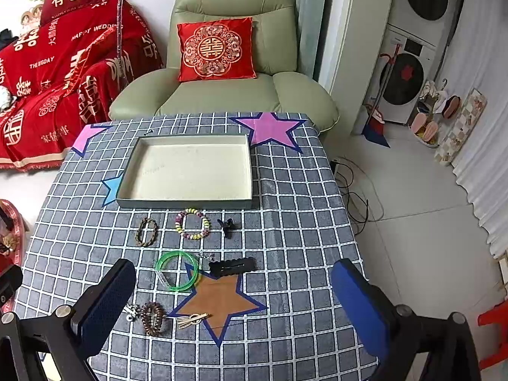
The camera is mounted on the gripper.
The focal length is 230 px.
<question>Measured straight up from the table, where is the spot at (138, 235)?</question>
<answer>Approx. 0 mm</answer>
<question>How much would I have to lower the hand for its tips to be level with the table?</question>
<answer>Approx. 278 mm</answer>
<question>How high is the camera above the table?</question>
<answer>Approx. 403 mm</answer>
